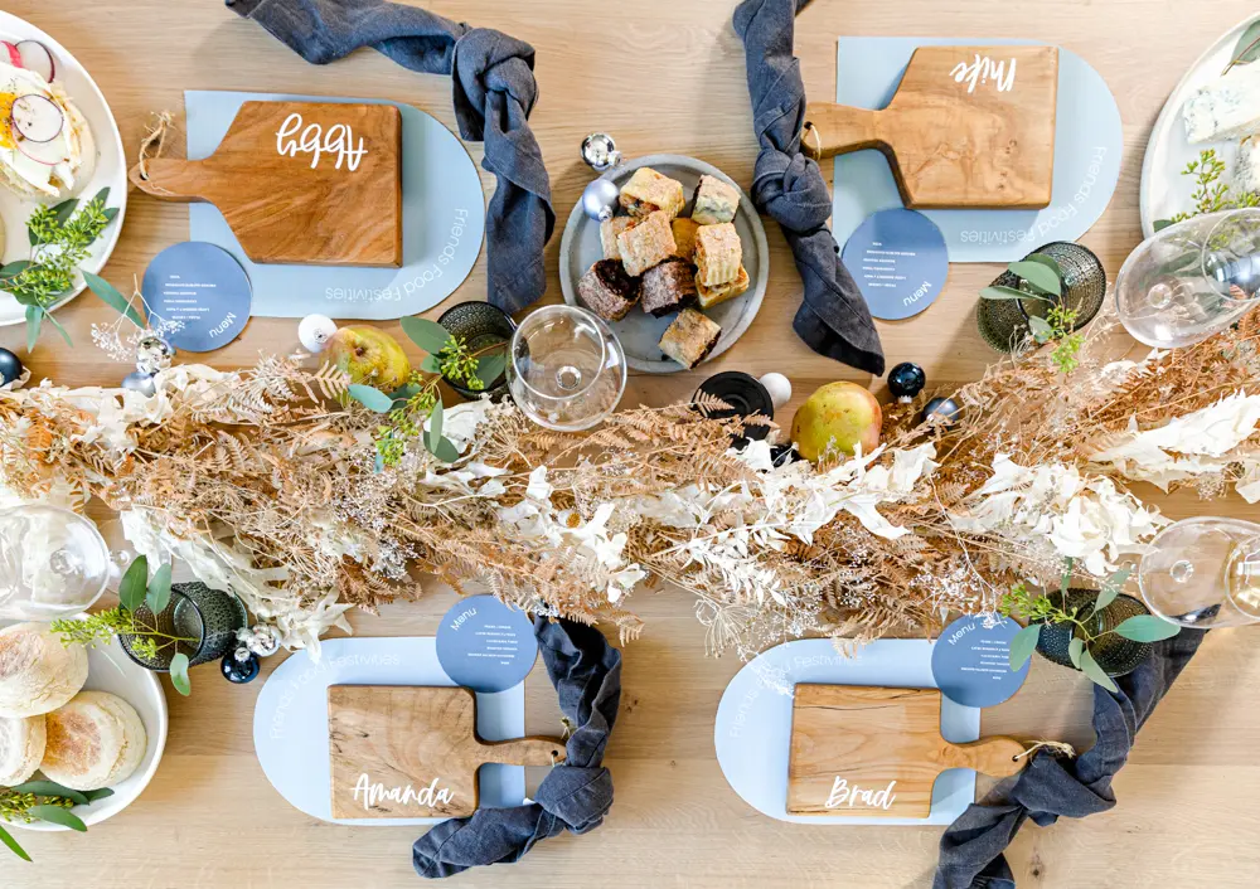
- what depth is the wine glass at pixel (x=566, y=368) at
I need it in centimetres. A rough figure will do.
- 71 centimetres.
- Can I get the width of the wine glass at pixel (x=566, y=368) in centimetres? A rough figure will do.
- 10 centimetres.
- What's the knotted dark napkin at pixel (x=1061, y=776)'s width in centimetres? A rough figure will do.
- 8 centimetres.
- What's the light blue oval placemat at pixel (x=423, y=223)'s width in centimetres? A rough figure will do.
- 20 centimetres.
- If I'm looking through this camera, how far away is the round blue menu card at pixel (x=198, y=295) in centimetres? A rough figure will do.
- 79 centimetres.
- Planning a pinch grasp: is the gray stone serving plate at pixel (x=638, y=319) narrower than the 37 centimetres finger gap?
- Yep.
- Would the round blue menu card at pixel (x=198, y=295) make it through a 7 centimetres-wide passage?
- Nope.
